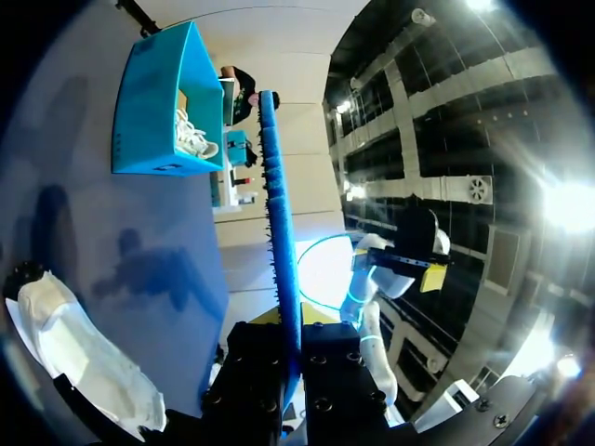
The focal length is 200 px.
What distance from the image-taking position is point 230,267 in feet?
7.010

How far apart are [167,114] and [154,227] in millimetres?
268

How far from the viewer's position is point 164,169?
0.337 meters

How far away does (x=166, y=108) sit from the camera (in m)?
0.211

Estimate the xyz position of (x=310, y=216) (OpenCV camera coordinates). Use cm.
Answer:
(17.0, -12.8, 228.4)

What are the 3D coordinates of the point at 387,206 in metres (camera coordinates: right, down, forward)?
(2.282, -0.528, 4.503)

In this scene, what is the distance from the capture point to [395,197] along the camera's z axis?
4204 millimetres

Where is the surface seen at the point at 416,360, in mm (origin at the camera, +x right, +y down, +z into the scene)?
(3211, 3492, 3567)

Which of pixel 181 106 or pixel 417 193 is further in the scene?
pixel 417 193

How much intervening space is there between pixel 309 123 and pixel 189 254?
2409 millimetres

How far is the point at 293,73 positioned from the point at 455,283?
446.4 cm

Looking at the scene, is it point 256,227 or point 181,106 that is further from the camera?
point 256,227

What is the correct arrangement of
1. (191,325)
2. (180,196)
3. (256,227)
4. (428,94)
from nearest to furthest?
(191,325) → (180,196) → (256,227) → (428,94)

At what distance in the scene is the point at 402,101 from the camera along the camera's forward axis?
127.65 inches

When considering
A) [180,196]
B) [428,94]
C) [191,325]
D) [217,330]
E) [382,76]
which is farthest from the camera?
[382,76]

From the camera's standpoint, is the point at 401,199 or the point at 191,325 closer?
the point at 191,325

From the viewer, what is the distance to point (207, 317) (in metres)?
0.623

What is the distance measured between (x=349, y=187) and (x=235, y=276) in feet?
15.644

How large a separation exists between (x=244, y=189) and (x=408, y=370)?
609.4 cm

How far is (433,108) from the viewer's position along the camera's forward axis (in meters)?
2.582

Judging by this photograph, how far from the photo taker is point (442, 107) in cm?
239.8

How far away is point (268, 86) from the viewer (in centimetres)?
200.5

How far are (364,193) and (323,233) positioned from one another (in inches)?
138.84
